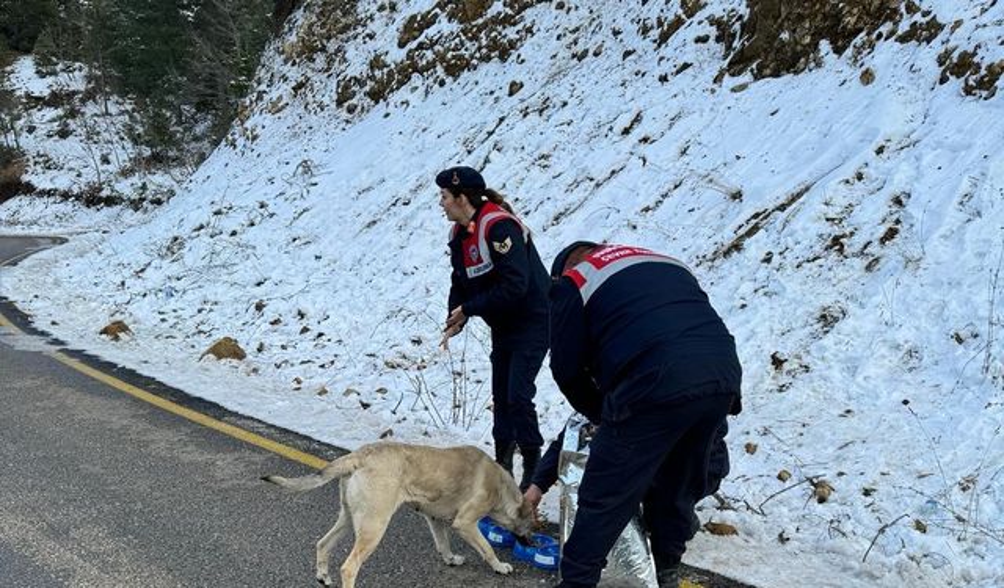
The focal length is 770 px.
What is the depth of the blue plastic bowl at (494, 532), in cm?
452.0
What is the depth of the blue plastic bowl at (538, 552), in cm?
423.0
